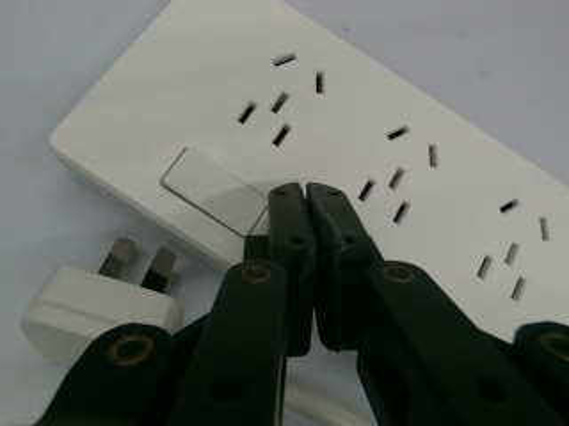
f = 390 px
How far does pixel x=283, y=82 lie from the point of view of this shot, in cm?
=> 12.3 centimetres from the camera.
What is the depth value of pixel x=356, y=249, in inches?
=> The depth is 3.0 inches.
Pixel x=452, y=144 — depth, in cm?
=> Depth: 12.8 centimetres.
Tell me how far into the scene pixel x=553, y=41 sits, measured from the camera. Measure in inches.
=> Around 7.1 inches.
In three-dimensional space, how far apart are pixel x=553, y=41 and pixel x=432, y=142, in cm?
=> Somewhere around 10.9 centimetres.
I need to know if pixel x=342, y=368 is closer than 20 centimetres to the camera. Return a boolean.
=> true
